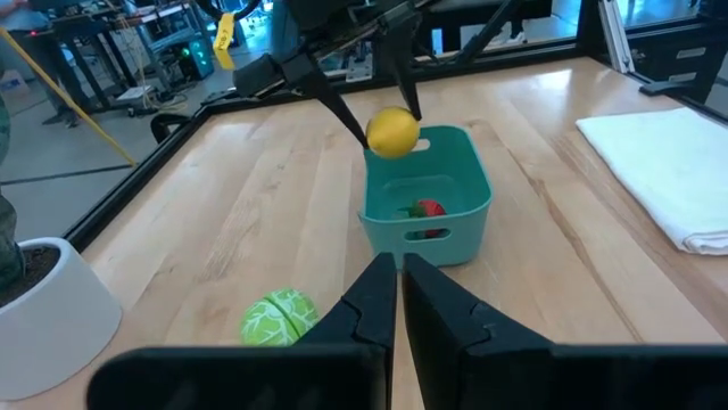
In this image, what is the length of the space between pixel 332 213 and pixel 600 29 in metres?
0.59

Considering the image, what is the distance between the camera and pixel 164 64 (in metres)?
4.44

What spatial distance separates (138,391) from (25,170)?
14.134ft

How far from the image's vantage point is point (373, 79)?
70.7 centimetres

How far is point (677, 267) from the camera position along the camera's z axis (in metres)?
0.26

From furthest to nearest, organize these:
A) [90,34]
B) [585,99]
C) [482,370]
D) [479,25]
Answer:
[90,34]
[479,25]
[585,99]
[482,370]

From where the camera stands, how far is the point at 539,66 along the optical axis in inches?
26.17

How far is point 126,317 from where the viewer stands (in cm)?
31.1

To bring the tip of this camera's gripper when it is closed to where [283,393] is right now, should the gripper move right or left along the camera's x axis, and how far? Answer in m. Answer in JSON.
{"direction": "left", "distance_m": 0.018}

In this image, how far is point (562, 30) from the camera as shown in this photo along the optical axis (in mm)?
783

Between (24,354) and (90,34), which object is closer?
(24,354)

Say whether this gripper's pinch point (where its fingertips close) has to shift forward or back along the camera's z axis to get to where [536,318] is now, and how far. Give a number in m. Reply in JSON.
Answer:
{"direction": "forward", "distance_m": 0.138}

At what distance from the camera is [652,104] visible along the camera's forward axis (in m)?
0.47

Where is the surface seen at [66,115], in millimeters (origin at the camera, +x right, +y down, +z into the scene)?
(-3478, -1080, 4215)

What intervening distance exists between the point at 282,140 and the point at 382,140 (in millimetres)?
320

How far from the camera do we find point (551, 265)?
0.28 meters

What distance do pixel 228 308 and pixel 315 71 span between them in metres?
0.20

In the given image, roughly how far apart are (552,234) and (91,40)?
4.78 m

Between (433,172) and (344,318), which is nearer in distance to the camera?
(344,318)

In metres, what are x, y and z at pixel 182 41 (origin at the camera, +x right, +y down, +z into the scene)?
(-2.270, -2.059, 4.494)

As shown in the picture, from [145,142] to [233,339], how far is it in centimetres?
359.8

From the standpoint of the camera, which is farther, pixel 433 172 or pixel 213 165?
pixel 213 165

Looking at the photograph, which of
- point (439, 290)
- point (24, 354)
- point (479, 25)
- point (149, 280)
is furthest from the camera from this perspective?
point (479, 25)

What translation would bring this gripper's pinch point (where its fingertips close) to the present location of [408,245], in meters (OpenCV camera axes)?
(0.021, 0.008, 0.163)

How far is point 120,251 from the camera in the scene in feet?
1.29

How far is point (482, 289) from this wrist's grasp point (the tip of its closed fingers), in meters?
0.19

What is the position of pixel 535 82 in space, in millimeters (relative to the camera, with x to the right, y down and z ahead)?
(278, -209, 604)
